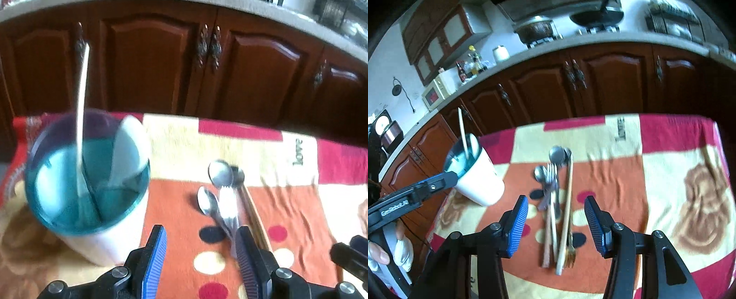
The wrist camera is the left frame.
Range to the white spoon at pixel <129, 151>? Roughly is fine.
Answer:
8 inches.
please estimate depth for the spot at <56, 34>
Roughly is fine.
Answer:
22 inches.
How much distance lies between the spot at <126, 135> and the spot at <169, 226>, point to point? Roughly is fine.
Answer:
6 inches.
Can you estimate how far the spot at <340, 18> is from the white spoon at pixel <129, 151>? Roughly is fine.
Answer:
50 inches.
the camera and the spot at <126, 135> more than 20 inches apart?
Answer:
No.
